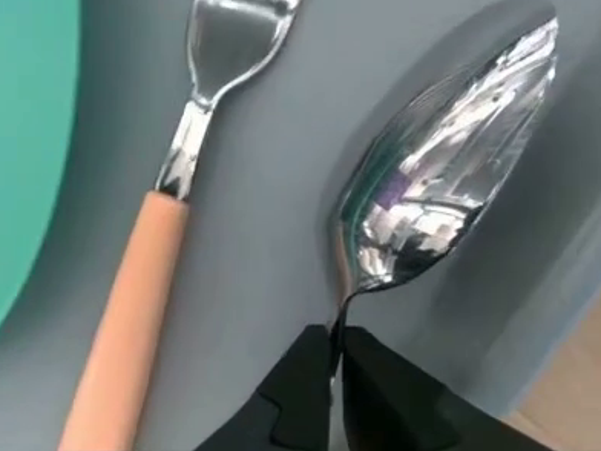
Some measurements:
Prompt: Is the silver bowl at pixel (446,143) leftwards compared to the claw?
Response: No.

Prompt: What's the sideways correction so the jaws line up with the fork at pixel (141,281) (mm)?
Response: Left 48 millimeters.

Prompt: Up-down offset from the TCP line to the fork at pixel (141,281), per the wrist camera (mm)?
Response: Up 7 millimeters.

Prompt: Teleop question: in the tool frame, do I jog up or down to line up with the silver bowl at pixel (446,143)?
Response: Up.

